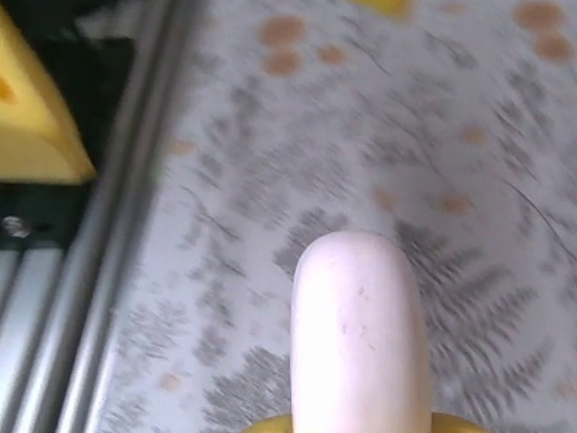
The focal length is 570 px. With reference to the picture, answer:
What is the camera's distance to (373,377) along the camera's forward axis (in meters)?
0.07

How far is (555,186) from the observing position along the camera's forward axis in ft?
1.09

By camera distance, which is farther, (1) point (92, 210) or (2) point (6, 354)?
(1) point (92, 210)

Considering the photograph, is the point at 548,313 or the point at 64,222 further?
the point at 64,222

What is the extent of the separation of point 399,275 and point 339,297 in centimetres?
1.0

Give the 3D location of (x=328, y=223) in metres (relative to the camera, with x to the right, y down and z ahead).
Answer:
(0.025, 0.005, 0.348)

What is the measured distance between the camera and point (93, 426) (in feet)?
1.00

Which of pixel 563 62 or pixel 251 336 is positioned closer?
pixel 251 336

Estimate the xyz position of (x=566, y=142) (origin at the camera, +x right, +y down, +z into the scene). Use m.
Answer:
(0.179, -0.048, 0.349)

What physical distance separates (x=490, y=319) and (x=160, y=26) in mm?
371

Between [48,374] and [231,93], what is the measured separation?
229mm

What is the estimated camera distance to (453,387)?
0.901ft

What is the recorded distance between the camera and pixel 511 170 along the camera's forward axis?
344 mm

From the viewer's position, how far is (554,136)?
353 millimetres

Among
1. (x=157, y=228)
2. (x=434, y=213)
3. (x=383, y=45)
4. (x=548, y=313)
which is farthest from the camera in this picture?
(x=383, y=45)

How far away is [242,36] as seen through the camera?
0.47 metres

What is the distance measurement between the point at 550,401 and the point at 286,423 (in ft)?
0.73

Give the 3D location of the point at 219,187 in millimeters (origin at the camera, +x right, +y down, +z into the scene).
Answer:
(-45, -19, 382)

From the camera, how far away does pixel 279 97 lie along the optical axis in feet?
1.39

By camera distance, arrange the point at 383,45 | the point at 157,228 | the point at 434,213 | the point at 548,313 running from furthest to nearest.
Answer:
the point at 383,45
the point at 157,228
the point at 434,213
the point at 548,313

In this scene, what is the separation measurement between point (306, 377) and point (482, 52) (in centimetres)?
39.0

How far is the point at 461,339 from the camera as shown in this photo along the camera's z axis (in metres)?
0.29

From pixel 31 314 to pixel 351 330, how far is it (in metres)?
0.32
